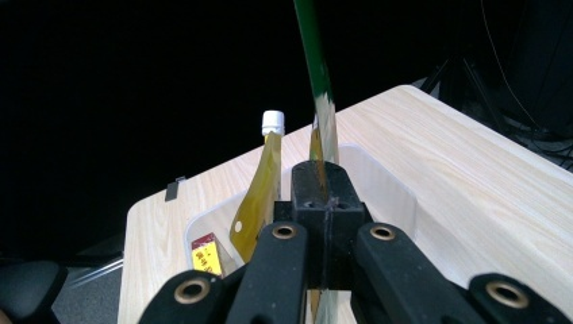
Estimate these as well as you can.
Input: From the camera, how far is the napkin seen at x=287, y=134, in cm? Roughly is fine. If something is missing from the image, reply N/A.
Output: N/A
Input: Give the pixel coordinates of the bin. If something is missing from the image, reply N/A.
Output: x=383, y=185
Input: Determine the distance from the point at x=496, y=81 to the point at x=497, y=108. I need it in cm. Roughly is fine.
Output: 12 cm
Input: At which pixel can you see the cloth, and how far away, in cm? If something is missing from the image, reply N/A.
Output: N/A
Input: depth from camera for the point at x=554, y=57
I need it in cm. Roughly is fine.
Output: 107 cm
